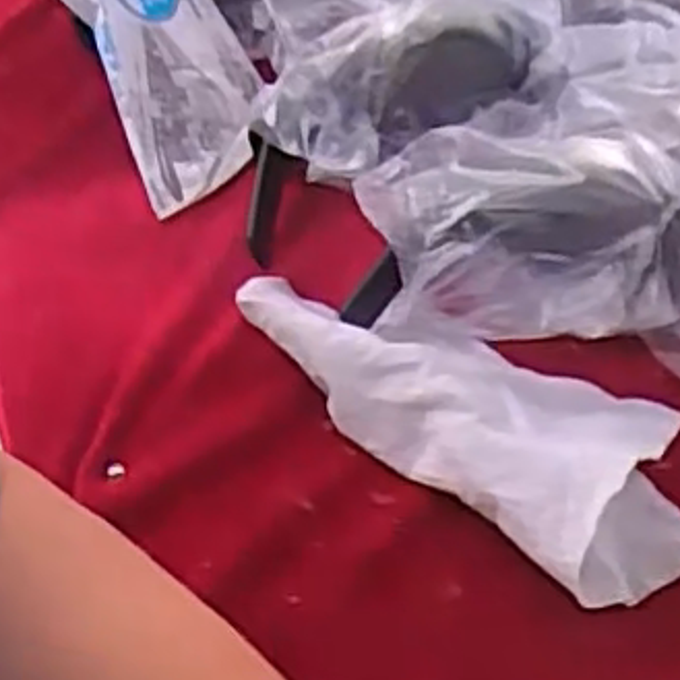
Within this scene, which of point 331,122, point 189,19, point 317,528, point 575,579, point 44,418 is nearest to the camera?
point 575,579

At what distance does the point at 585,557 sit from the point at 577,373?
4.08 inches

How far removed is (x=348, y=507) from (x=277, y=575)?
3.5 cm

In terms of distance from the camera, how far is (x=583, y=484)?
373mm

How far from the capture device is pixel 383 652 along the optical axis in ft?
1.210

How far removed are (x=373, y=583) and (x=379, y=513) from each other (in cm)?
2.7

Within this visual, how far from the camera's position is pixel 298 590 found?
1.263 feet

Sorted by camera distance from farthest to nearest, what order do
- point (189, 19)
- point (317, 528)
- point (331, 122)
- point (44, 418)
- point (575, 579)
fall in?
point (189, 19) → point (331, 122) → point (44, 418) → point (317, 528) → point (575, 579)

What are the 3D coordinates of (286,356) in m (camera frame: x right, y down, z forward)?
(-0.020, 0.006, 0.448)

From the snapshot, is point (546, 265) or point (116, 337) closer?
point (546, 265)

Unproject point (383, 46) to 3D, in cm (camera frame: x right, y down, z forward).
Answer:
(1.7, -11.5, 48.9)

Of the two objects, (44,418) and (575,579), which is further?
(44,418)

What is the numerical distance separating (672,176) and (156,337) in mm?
194

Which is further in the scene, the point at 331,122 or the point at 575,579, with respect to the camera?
the point at 331,122

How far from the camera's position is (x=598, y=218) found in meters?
0.414

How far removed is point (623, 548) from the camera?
0.394 m

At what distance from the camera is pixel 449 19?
0.490 m

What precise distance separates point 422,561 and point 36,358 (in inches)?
6.86

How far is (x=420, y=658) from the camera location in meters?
0.366

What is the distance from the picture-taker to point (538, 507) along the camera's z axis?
37.2 cm

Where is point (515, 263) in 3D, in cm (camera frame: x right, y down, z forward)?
(6.0, -2.6, 42.4)

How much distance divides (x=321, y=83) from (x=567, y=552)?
0.233 metres

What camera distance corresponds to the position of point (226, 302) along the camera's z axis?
0.465 m
